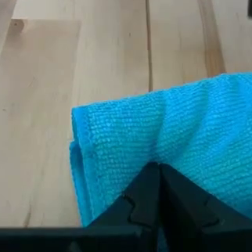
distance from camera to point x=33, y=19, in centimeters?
Approx. 16 centimeters
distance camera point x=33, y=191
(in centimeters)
Approx. 11 centimeters
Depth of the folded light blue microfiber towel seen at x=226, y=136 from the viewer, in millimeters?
Approx. 100 millimeters
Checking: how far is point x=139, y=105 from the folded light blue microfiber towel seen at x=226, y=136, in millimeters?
Approx. 37 millimeters
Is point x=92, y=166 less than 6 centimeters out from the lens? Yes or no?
No
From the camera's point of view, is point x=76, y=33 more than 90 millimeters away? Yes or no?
Yes
